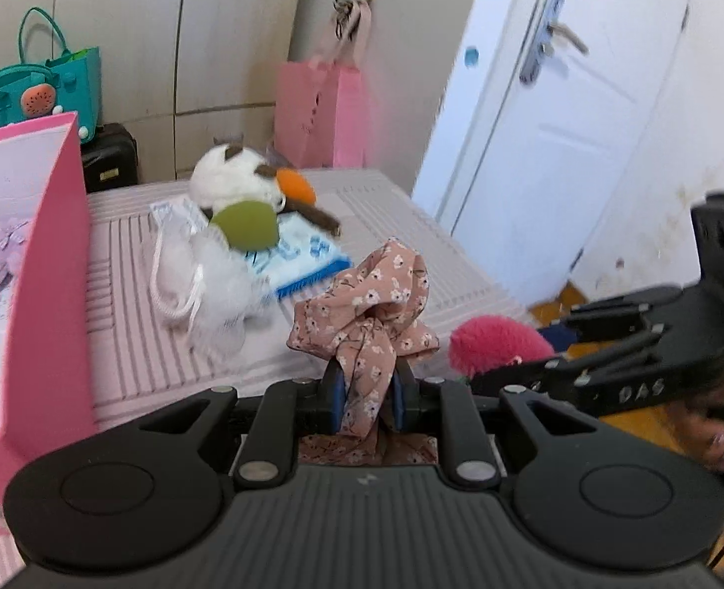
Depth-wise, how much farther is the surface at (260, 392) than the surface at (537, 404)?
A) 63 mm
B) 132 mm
B
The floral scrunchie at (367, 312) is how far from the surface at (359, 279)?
14 mm.
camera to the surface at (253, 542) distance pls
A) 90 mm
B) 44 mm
B
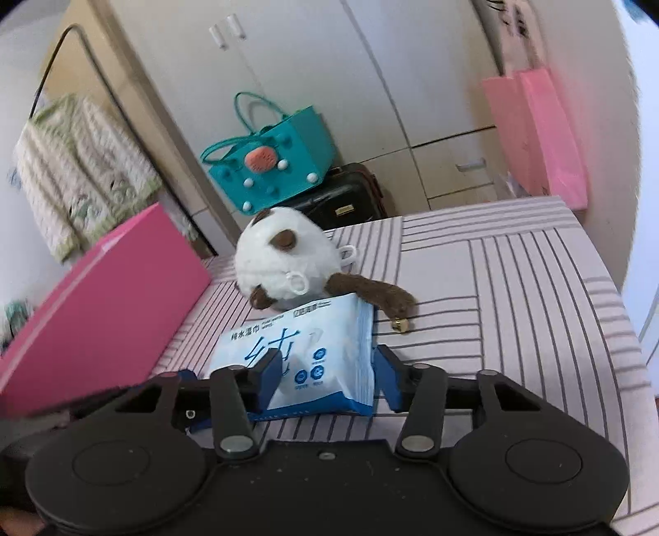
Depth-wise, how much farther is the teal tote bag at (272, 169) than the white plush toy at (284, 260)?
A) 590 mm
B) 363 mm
A
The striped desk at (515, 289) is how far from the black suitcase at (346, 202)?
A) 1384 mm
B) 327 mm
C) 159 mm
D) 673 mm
D
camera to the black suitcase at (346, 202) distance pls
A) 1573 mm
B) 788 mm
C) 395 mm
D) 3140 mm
B
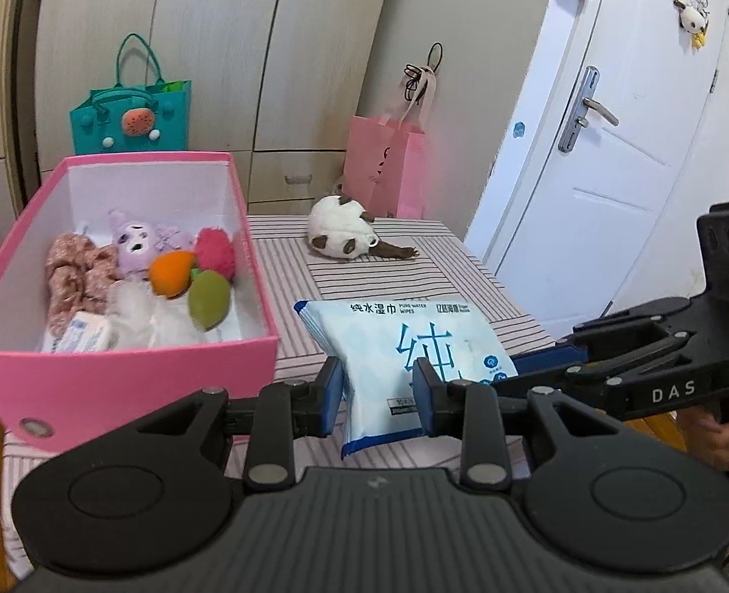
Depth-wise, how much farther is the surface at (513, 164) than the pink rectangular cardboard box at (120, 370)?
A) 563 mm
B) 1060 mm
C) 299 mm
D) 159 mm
A
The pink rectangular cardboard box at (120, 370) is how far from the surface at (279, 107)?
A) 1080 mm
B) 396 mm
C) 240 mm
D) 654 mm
A
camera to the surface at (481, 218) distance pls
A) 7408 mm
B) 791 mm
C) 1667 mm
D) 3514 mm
B
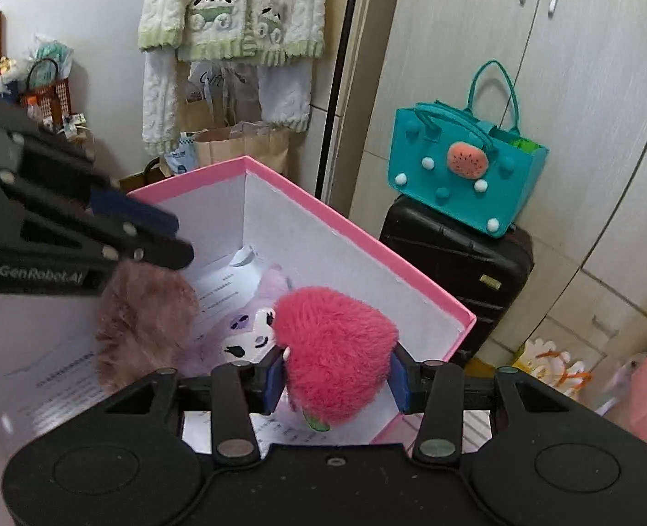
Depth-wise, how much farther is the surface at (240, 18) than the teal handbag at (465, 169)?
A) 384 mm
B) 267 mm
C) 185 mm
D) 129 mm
D
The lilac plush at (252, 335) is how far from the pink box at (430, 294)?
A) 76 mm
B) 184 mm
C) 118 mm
C
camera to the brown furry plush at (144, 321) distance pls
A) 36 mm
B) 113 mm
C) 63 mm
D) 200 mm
D
